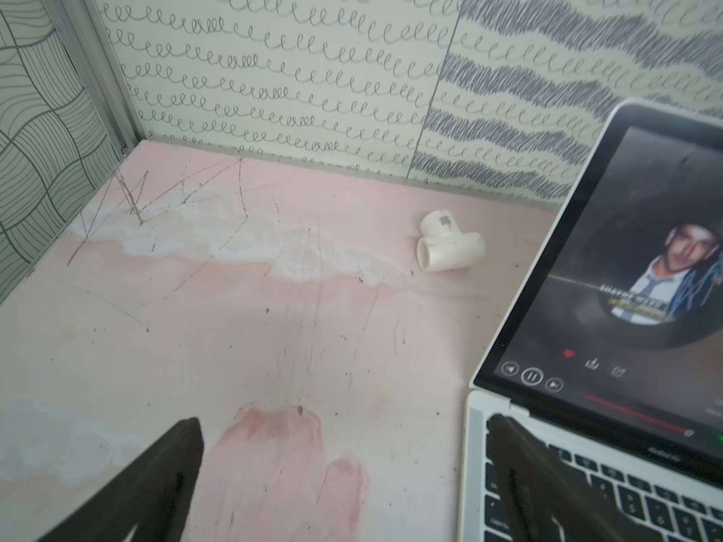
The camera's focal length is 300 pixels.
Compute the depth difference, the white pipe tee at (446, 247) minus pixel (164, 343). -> 69 mm.
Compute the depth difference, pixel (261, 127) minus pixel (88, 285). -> 137 mm.
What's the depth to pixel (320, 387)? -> 243 mm.
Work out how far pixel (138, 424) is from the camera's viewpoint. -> 207 mm.
